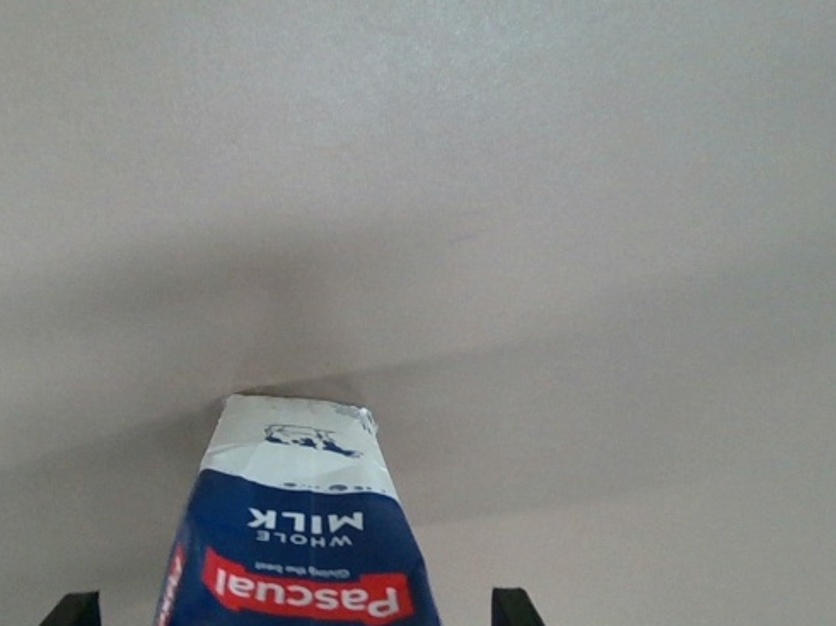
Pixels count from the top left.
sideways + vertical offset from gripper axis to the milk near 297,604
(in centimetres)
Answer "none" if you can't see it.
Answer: Shift it 0.0 cm right and 0.1 cm down.
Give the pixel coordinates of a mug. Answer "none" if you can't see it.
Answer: none
